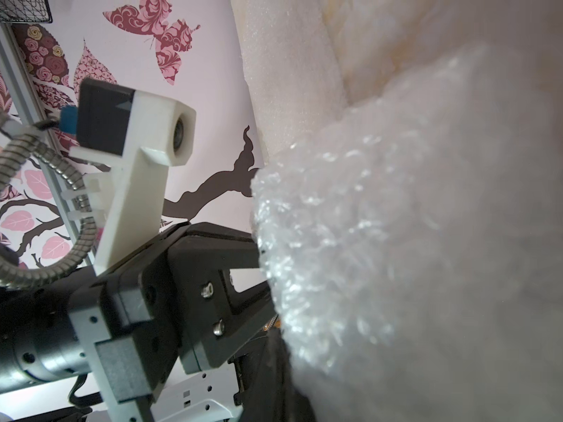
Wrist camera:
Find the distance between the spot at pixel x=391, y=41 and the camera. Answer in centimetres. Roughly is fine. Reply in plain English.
The camera depth at the spot at pixel x=391, y=41 is 13 centimeters.
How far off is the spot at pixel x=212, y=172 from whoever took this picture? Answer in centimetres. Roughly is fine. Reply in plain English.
From the lens, the spot at pixel x=212, y=172 is about 61 centimeters away.
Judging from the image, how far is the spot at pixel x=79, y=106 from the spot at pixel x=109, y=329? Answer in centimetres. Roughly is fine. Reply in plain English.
Straight-line distance, the spot at pixel x=79, y=106 to the spot at pixel x=109, y=329: 10 centimeters.
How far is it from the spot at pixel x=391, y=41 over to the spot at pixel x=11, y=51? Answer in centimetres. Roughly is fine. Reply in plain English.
The Euclidean distance from the spot at pixel x=391, y=41 to the spot at pixel x=11, y=51 measures 68 centimeters.
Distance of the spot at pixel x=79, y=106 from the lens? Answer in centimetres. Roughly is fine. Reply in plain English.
In camera coordinates, the spot at pixel x=79, y=106 has a depth of 12 centimeters.
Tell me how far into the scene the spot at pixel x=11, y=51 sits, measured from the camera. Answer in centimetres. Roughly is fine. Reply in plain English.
From where the picture was taken, the spot at pixel x=11, y=51 is about 45 centimeters away.
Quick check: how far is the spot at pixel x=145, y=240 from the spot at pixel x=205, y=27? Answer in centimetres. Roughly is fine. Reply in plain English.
Between the spot at pixel x=145, y=240 and the spot at pixel x=205, y=27, the distance is 60 centimeters.
